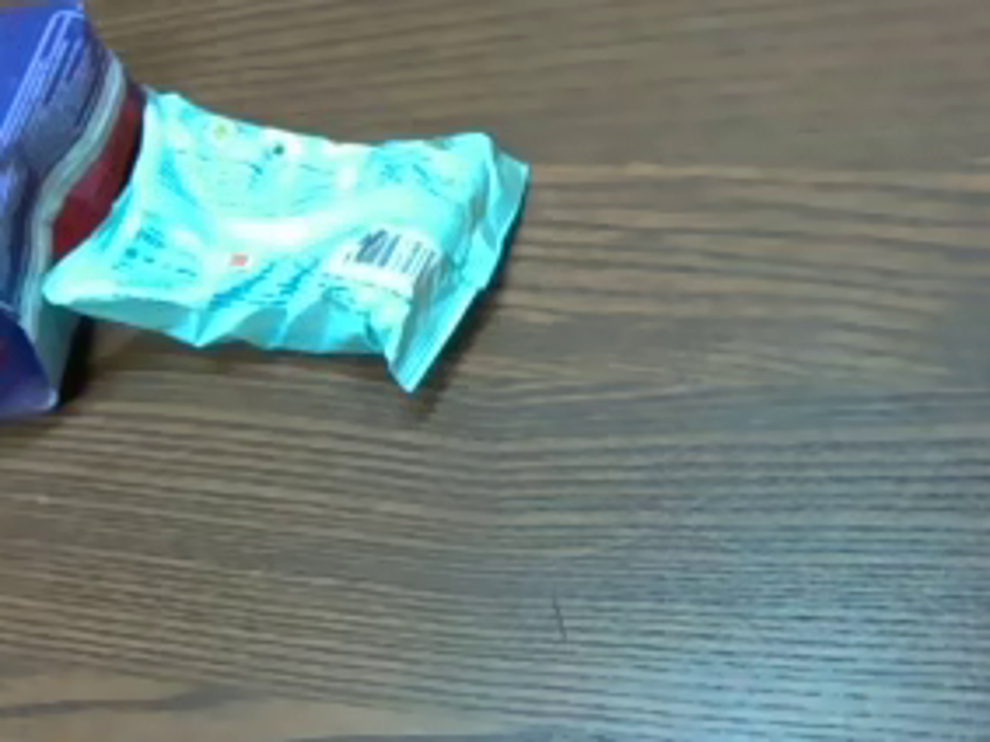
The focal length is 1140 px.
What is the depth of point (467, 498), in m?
0.289
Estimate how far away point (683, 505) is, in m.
0.275
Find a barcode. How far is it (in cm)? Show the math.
Pixel: (393, 257)
Opposite edges: (349, 249), (436, 264)
Span in pixels = sqrt((436 - 349)^2 + (264 - 249)^2) = 88 px
True span: about 2.4 cm
Distance from the camera = focal length * true span / span in pixels = 1140 * 2.4 / 88 = 31.1 cm
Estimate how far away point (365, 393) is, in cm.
31.1
